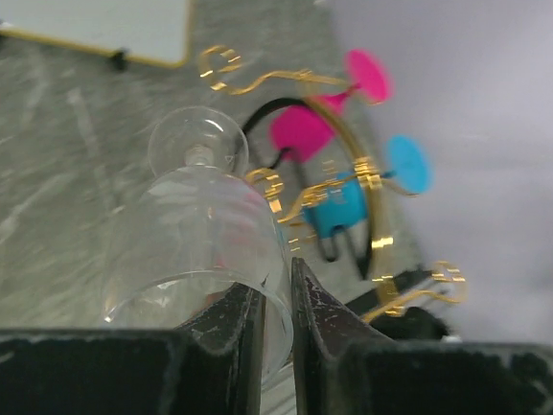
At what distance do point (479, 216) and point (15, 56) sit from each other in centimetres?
82.8

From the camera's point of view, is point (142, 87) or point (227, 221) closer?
point (227, 221)

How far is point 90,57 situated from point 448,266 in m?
0.80

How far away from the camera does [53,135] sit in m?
0.48

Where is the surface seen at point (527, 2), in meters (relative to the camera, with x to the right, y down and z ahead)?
(0.428, -0.349, 0.634)

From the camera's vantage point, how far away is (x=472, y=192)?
0.76 metres

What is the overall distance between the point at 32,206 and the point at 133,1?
0.31 m

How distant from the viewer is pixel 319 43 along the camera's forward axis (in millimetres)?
861

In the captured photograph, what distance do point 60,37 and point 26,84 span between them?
76 millimetres

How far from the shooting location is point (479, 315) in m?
0.80

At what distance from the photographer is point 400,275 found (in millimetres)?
794

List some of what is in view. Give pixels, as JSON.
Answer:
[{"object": "clear wine glass", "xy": [195, 244]}]

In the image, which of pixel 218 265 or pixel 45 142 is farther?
pixel 45 142

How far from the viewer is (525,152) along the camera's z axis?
2.217 feet

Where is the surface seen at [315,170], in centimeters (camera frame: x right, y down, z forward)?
(7.6, -7.2, 73.1)

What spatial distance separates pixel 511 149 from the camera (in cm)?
69.4

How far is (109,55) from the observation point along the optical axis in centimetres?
53.4

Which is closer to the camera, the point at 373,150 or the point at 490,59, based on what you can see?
the point at 490,59
